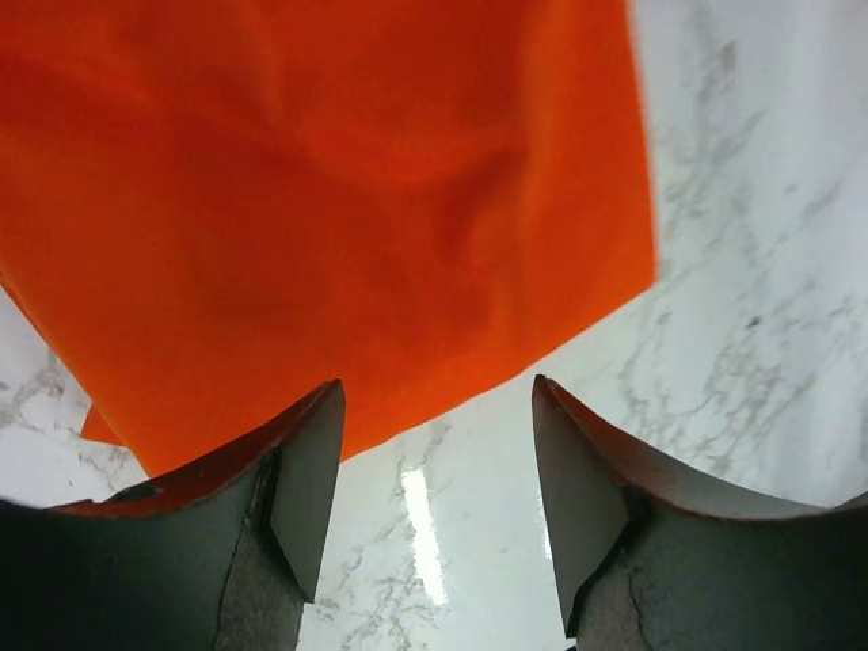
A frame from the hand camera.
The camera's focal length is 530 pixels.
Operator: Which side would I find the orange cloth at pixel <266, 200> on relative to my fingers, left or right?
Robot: left
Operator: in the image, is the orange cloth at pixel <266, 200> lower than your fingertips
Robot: no
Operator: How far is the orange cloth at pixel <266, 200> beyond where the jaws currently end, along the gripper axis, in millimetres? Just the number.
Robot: 68
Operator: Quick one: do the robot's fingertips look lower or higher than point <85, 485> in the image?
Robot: higher
